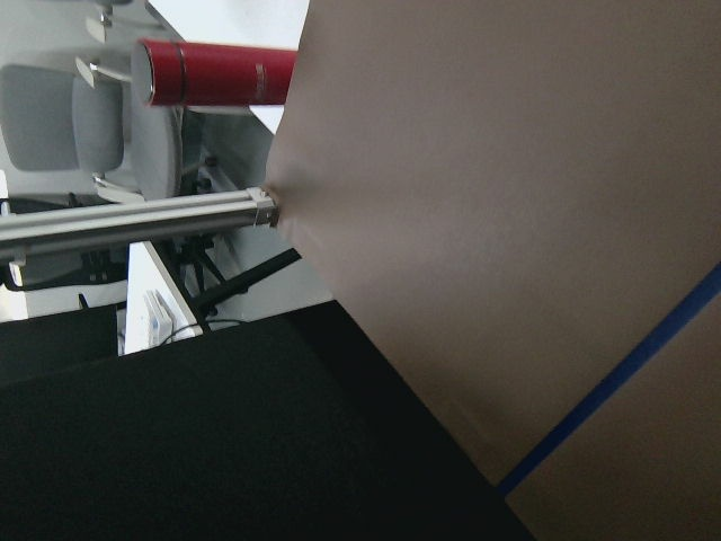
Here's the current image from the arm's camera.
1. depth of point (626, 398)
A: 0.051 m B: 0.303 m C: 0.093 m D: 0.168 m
B
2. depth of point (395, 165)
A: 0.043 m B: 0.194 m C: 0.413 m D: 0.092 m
C
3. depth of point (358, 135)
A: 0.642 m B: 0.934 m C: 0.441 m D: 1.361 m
C
